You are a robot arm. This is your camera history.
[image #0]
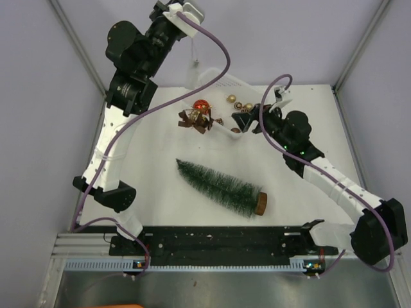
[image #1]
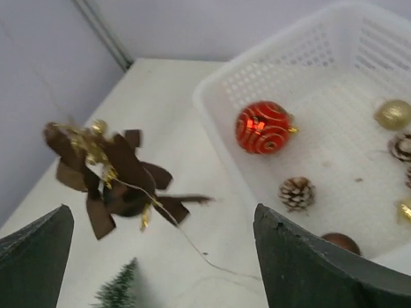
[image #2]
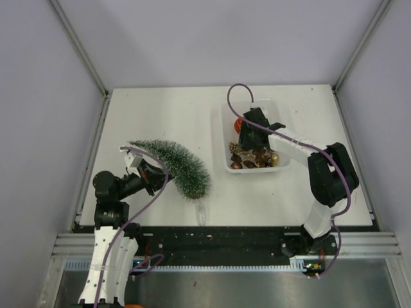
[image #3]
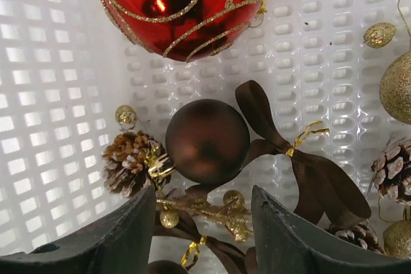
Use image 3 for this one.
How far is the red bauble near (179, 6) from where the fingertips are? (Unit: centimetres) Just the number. 8.8
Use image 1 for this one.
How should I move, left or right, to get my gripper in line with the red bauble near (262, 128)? right
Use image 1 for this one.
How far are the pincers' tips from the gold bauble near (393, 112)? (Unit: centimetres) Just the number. 39.2
